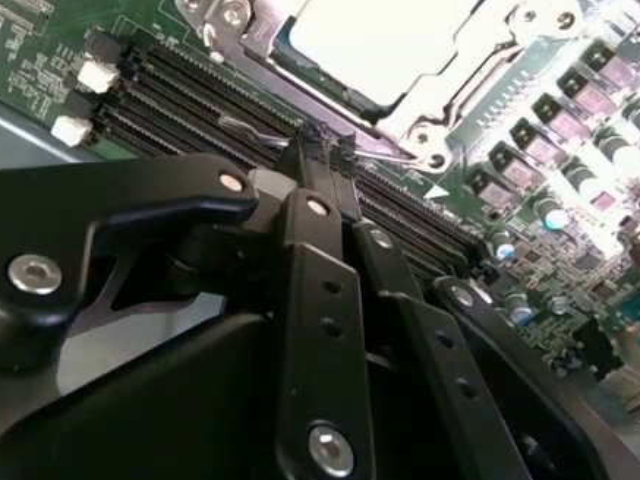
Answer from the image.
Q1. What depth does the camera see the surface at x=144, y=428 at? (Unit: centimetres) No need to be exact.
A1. 6 cm

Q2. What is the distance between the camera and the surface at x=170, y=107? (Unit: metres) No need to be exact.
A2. 0.18 m

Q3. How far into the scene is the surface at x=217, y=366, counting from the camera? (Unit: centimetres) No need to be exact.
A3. 8 cm

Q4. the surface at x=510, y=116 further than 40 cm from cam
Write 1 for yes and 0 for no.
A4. 0

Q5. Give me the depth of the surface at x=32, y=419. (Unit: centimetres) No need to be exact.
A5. 6 cm

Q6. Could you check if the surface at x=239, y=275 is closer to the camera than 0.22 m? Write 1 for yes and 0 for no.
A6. 1

